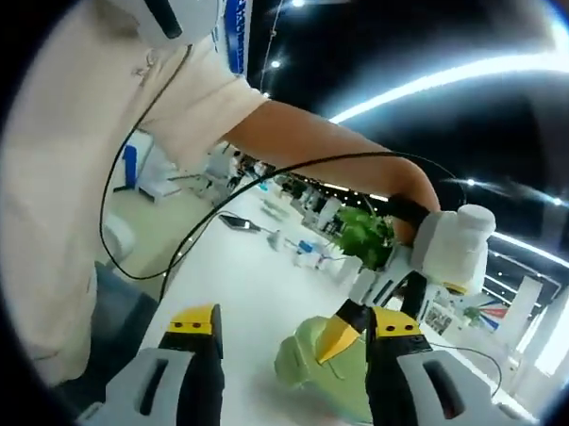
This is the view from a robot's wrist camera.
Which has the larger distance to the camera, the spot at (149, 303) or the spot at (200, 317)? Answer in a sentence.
The spot at (149, 303), it's more distant.

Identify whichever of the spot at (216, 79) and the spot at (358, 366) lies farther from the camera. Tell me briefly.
Probably the spot at (216, 79).

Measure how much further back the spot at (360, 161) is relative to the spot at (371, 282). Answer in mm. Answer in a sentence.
The gap is 55 millimetres.

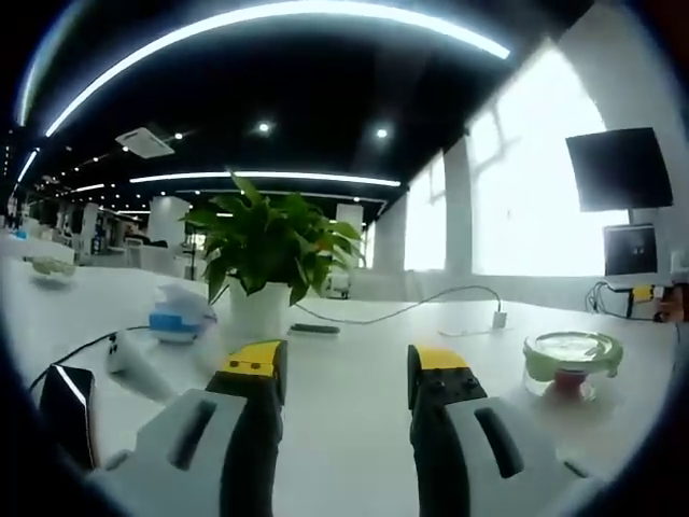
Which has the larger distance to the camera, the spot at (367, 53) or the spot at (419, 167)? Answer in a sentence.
The spot at (419, 167), it's more distant.

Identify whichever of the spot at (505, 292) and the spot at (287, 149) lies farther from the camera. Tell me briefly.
Probably the spot at (287, 149).

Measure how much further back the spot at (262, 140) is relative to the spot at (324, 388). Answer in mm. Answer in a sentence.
The gap is 2748 millimetres.

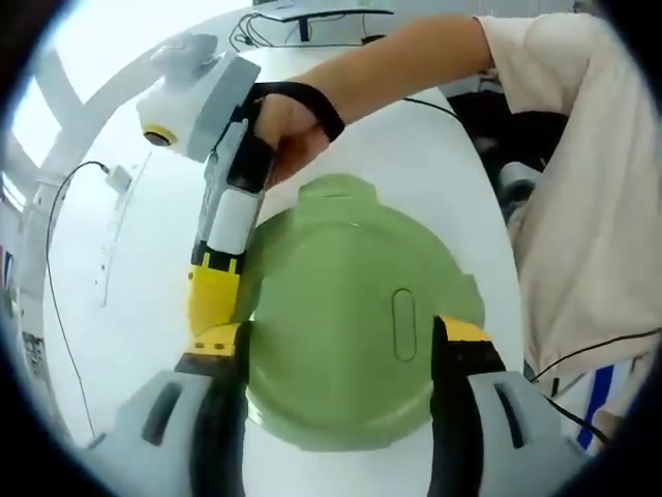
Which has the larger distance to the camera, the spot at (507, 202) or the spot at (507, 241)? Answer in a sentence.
The spot at (507, 202), it's more distant.

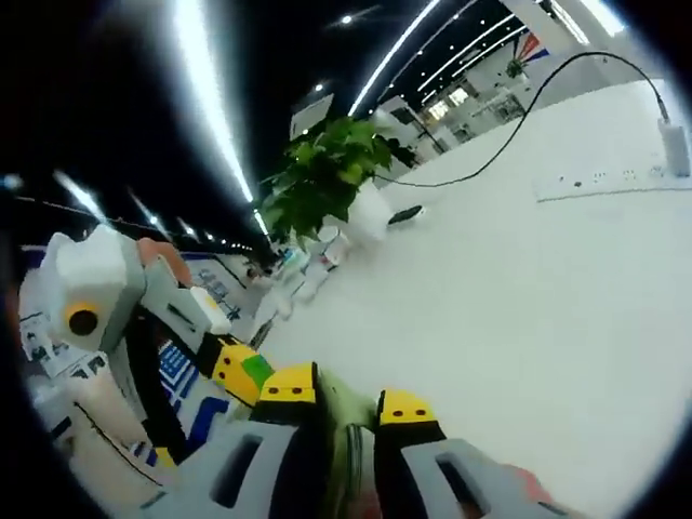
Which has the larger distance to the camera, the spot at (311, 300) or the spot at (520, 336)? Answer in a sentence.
The spot at (311, 300), it's more distant.

